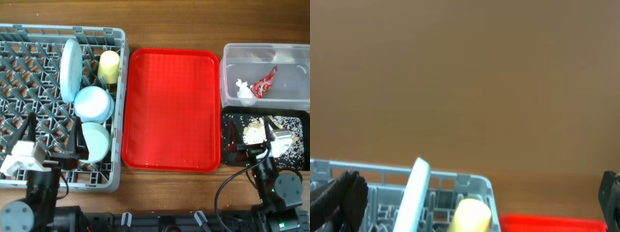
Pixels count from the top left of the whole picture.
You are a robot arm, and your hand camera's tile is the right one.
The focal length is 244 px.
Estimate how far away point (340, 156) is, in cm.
65.5
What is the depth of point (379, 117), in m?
0.64
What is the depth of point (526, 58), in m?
0.65
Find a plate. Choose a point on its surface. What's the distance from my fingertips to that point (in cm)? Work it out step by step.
Where the fingertips would meet: pixel (481, 184), depth: about 9.5 cm
Plate: pixel (415, 195), depth: about 28.0 cm
Forward = object depth - fingertip depth = 28.0 - 9.5 = 18.5 cm
Right of the fingertips: about -7.8 cm
Down from the fingertips: about 7.8 cm
Straight-line distance = sqrt(forward^2 + right^2 + down^2) = sqrt(18.5^2 + (-7.8)^2 + 7.8^2) = 21.5 cm
